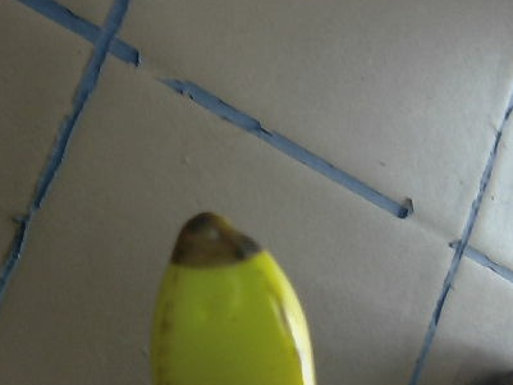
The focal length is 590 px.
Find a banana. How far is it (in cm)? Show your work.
Location: (230, 351)
Endpoints: (152, 349), (310, 341)
Size in pixels = sqrt((310 - 152)**2 + (349 - 341)**2) = 158 px
True size ~ 3.7 cm
Depth = focal length * true size / size in pixels = 590 * 3.7 / 158 = 13.8 cm
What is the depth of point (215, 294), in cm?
13.0
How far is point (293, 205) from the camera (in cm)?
43.9
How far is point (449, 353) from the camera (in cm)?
56.9
